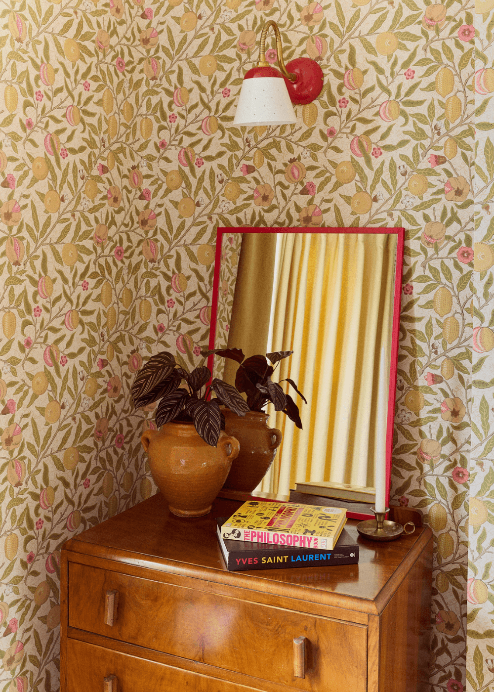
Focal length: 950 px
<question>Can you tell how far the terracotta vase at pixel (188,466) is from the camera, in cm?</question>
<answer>178.0 cm</answer>
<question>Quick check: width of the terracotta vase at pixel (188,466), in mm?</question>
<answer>173 mm</answer>
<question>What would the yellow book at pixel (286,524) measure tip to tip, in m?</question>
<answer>0.212 m</answer>
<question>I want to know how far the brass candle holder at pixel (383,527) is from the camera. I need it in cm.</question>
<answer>176.3 cm</answer>
